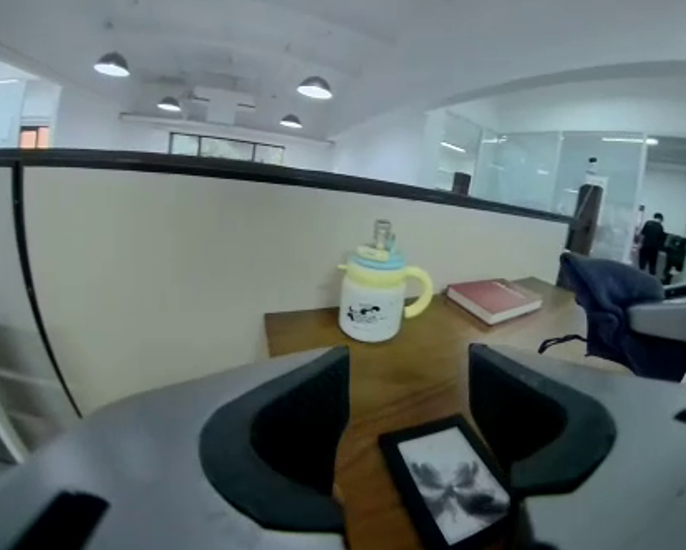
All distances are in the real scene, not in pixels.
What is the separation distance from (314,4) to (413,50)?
1.597 m

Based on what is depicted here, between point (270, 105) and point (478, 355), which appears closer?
point (478, 355)

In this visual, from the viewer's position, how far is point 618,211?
1.881 meters

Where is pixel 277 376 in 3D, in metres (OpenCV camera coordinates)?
(-0.020, 0.031, 0.077)

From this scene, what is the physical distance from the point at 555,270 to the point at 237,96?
20.636 feet

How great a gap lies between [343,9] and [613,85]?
152.74 inches

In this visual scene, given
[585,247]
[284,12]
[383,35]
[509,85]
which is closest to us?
[585,247]

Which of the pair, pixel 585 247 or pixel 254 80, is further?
pixel 254 80

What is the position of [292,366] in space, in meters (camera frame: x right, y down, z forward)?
(-0.017, 0.030, 0.085)

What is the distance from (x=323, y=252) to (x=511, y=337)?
1.475ft

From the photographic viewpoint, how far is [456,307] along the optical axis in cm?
60.3

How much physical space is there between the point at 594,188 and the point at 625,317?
1807 millimetres

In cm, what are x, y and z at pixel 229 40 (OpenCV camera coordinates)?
(-223.9, -379.6, 313.7)

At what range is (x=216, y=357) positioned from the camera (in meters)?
0.524

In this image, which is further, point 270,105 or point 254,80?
point 270,105

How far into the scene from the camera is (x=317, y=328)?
1.621ft

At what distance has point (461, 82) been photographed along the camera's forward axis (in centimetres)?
195.2

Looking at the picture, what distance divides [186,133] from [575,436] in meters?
6.485

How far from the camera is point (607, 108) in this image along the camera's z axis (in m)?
1.612

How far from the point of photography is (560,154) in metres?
2.516

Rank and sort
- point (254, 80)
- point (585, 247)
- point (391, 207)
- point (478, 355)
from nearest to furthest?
point (478, 355) < point (391, 207) < point (585, 247) < point (254, 80)

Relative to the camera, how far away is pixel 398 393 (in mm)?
351

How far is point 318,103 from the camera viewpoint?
4.912m
